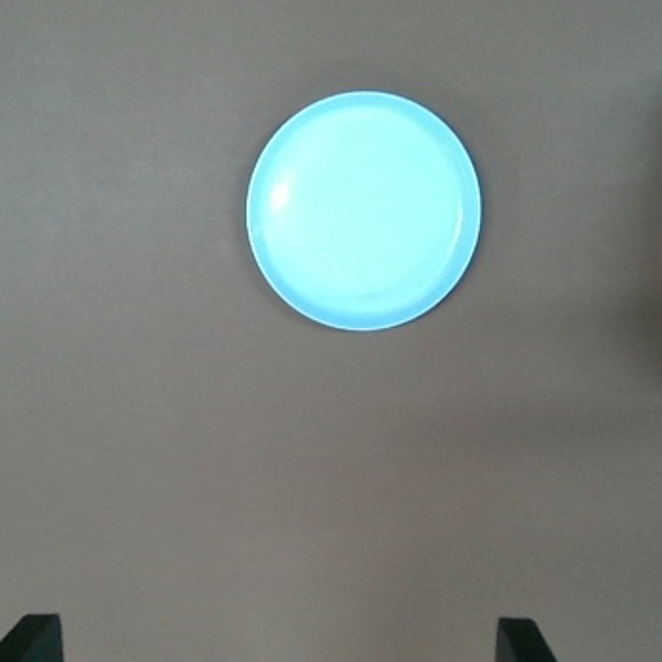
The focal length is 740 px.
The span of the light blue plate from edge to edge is 18.6 centimetres.
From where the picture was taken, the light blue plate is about 59.2 centimetres away.
